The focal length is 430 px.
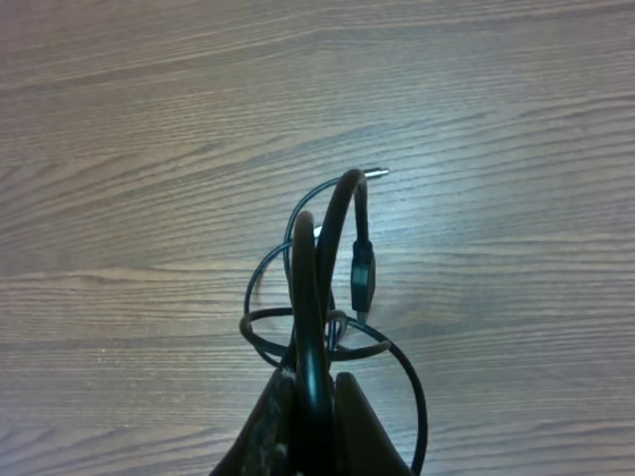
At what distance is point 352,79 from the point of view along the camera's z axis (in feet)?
1.377

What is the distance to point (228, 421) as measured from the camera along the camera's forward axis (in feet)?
1.390

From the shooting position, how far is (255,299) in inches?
16.73

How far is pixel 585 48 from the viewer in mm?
384

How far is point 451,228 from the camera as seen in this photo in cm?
39.7

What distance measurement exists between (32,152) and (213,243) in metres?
0.237

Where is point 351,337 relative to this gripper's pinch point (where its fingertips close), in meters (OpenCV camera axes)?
(0.030, 0.060, 0.312)

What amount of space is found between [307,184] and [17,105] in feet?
1.134

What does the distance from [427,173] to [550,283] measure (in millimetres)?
148

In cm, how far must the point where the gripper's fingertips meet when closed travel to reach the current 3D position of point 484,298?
33.1

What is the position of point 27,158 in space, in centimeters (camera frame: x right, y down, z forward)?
(-32.1, -8.9, 47.7)

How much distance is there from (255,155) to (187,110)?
0.090 m

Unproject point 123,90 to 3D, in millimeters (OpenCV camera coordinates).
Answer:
(-208, -158, 462)

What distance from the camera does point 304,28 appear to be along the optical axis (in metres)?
0.431

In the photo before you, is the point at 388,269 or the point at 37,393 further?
the point at 37,393

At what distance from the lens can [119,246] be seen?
0.453 metres

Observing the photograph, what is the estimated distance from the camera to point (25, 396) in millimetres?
463

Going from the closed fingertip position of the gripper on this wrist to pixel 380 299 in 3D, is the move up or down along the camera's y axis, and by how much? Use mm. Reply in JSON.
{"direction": "down", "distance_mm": 23}

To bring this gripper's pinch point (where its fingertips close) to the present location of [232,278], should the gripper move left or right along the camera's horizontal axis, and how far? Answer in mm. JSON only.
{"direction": "left", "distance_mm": 86}

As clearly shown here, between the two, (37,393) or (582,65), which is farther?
(37,393)

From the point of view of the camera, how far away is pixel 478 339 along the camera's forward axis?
1.272 ft

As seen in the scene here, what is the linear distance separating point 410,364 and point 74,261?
1.191 feet

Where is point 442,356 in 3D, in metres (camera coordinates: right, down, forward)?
(0.115, 0.109, 0.392)

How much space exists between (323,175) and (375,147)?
2.22 inches

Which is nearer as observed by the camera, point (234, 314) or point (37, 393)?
point (234, 314)
